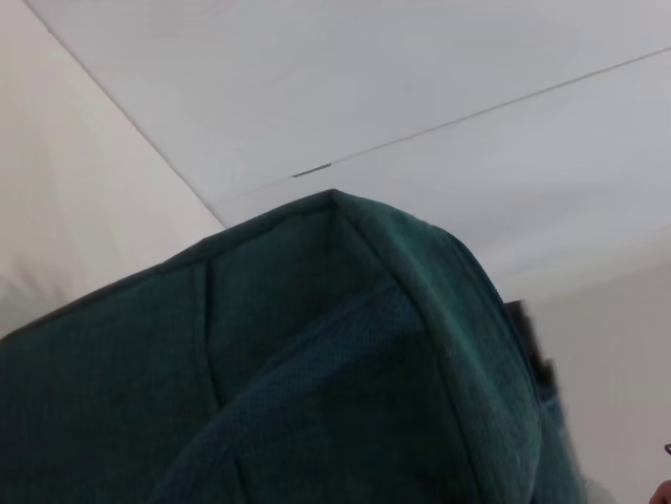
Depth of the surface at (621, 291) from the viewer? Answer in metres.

1.749

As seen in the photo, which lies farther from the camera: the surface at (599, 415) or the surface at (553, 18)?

surface at (599, 415)

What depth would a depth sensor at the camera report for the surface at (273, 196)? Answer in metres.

0.728

